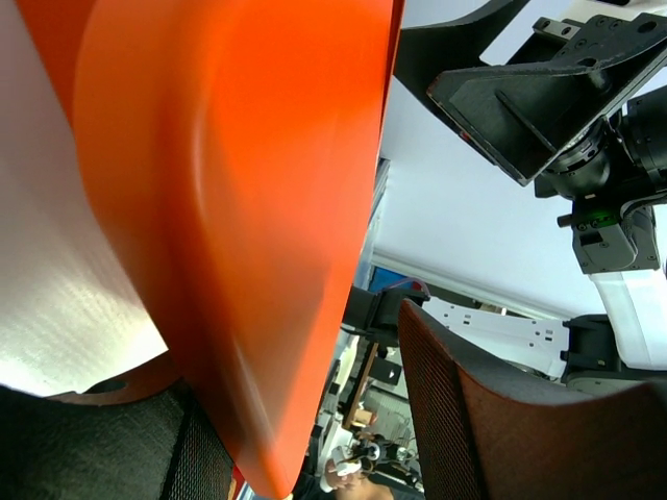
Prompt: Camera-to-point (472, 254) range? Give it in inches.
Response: 34.2 inches

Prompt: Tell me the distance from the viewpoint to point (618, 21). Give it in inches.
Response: 9.2 inches

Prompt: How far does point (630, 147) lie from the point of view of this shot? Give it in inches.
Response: 11.1 inches

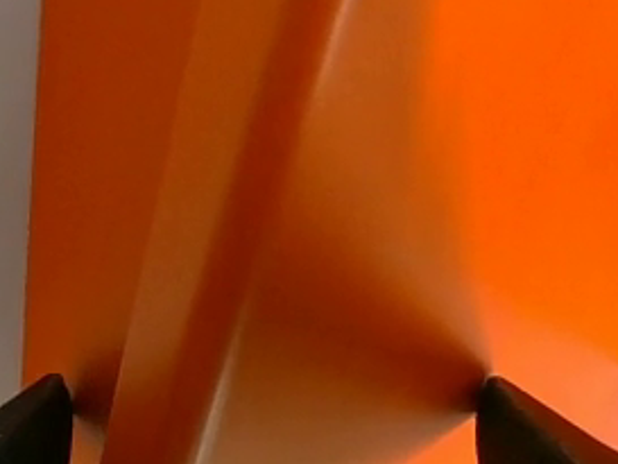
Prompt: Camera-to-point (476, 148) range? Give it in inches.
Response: 4.2 inches

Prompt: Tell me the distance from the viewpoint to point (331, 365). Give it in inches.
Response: 4.3 inches

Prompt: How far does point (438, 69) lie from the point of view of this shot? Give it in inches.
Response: 3.7 inches

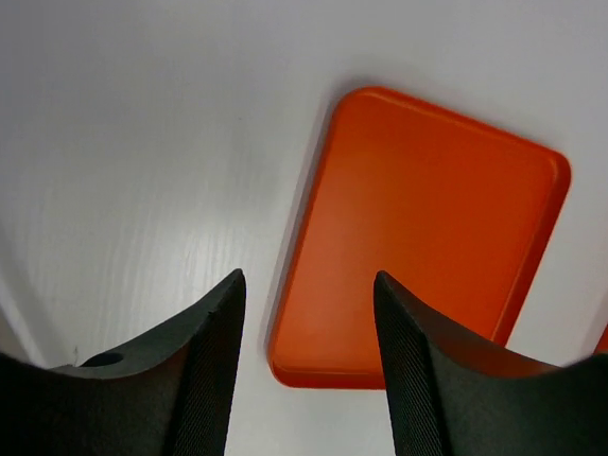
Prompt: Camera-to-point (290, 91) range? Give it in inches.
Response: 9.5 inches

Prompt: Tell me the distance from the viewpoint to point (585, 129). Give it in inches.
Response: 12.6 inches

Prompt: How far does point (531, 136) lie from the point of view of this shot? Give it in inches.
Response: 12.0 inches

